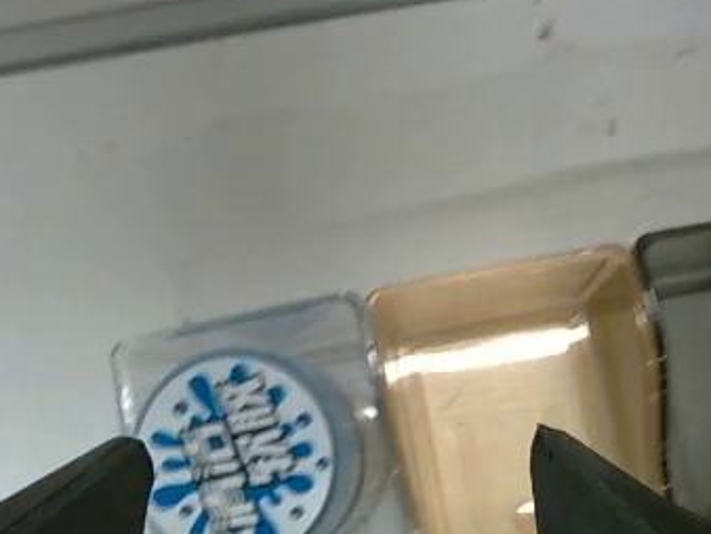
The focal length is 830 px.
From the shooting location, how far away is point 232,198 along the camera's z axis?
13.09 inches

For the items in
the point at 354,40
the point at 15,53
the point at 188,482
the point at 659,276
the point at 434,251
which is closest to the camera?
the point at 188,482

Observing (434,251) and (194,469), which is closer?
(194,469)

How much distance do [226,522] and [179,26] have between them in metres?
0.22

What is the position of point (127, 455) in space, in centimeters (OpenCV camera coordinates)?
(-3.7, 3.1, 13.4)

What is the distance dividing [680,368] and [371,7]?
0.19 metres

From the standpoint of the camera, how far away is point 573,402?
0.30 meters

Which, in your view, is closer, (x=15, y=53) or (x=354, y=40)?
(x=354, y=40)

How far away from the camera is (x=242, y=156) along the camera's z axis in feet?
1.10

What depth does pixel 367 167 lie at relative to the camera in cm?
32.6

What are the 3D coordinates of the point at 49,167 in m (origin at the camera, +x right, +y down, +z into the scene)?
(-0.126, -0.040, 0.347)

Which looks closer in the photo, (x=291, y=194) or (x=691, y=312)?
(x=691, y=312)

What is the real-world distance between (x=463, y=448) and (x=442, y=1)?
0.18 meters

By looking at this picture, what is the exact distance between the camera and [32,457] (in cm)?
31.9

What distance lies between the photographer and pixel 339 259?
319 mm

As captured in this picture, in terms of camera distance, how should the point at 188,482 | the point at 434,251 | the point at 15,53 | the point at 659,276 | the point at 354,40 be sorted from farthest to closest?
the point at 15,53
the point at 354,40
the point at 434,251
the point at 659,276
the point at 188,482

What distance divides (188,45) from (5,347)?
5.68 inches

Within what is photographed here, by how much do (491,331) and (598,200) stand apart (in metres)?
0.06

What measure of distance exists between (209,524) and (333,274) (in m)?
0.12

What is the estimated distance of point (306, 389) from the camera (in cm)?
23.1

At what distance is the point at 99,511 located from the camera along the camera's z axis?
0.12 meters

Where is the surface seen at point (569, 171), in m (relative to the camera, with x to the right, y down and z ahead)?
(0.081, -0.036, 0.317)

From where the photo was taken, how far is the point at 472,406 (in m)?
0.30
